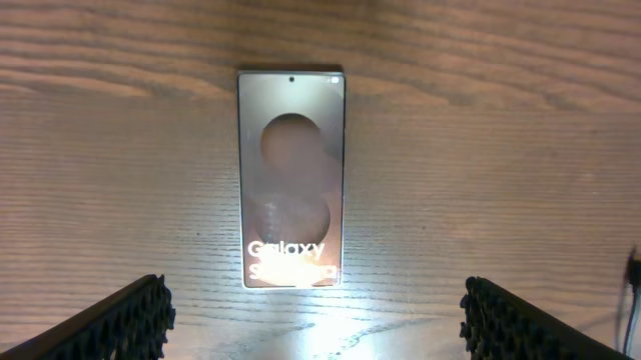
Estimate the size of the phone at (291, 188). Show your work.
Actual size ≈ 16.3 cm
Edge pixels: (291, 68), (291, 286)
Size in the image = 286 - 68 = 218 px
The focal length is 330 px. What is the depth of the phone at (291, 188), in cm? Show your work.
Distance from the camera = focal length × actual size / size in the image = 330 × 16.3 / 218 = 24.7 cm
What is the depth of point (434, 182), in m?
0.262
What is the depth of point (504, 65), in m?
0.252
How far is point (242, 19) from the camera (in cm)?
22.7
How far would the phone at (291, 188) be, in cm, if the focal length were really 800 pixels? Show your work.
Distance from the camera = focal length × actual size / size in the image = 800 × 16.3 / 218 = 59.8 cm
